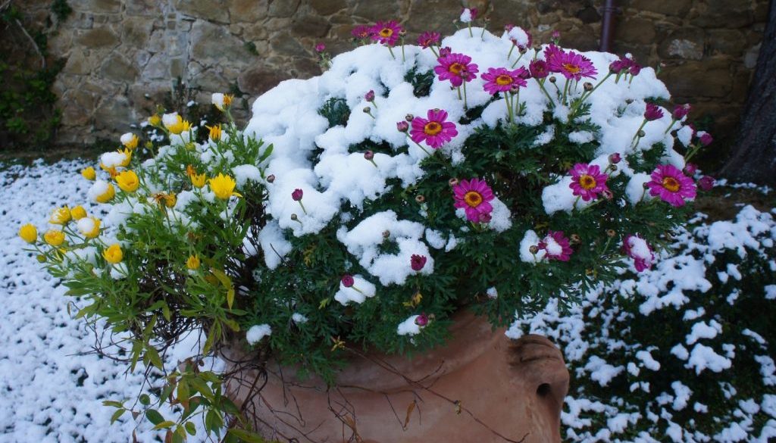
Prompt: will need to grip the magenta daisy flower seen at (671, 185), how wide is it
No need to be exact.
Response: roughly 5 cm

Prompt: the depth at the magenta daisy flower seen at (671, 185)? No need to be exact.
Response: Approximately 82 cm.

